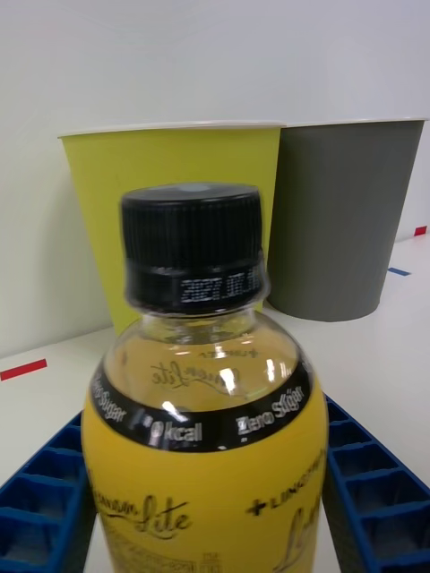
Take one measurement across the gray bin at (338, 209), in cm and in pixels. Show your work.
Actual span: about 22.8 cm
Opposite edges: (332, 320), (352, 124)
Span in pixels = sqrt((352 - 332)^2 + (320 - 124)^2) = 197 px
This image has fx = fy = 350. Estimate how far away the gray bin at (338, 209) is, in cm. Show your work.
Depth = focal length * actual span / span in pixels = 350 * 22.8 / 197 = 40.5 cm
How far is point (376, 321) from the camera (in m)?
0.439
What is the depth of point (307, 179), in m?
0.377
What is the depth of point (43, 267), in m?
0.400
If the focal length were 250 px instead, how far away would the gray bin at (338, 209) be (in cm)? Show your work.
Depth = focal length * actual span / span in pixels = 250 * 22.8 / 197 = 28.9 cm
